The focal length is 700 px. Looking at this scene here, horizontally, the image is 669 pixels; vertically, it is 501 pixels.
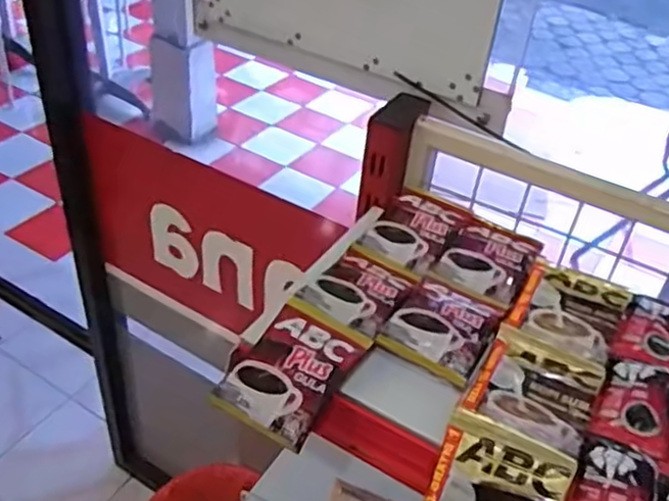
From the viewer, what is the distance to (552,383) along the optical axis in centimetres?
53.0

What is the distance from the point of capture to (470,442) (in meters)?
0.477

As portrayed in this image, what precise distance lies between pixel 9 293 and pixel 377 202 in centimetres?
170.9

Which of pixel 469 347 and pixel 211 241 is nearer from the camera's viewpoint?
pixel 469 347

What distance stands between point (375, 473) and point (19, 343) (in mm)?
1645

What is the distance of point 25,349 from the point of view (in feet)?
6.853

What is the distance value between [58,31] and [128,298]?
0.619 m

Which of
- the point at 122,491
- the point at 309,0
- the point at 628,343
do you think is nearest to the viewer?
the point at 628,343

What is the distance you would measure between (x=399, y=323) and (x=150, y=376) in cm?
115.5

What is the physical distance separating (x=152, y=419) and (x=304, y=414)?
1.204 meters

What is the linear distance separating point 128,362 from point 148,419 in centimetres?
15.3

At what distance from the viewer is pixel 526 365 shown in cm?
54.1

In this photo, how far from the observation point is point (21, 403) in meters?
1.853

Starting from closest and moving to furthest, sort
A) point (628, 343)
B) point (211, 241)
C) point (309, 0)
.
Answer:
point (628, 343), point (309, 0), point (211, 241)

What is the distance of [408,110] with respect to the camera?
68.0cm

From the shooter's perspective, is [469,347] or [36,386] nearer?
[469,347]

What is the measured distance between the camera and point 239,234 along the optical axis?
1684 millimetres

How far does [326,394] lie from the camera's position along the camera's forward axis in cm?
51.0

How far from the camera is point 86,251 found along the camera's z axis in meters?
1.304

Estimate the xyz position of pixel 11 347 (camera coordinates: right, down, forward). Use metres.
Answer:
(-0.955, 0.287, 2.038)

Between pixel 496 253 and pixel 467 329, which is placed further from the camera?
pixel 496 253

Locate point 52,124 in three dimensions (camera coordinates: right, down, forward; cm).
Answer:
(-46.6, -20.8, 113.9)

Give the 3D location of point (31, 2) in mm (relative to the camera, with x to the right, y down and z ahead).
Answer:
(-442, -362, 1003)
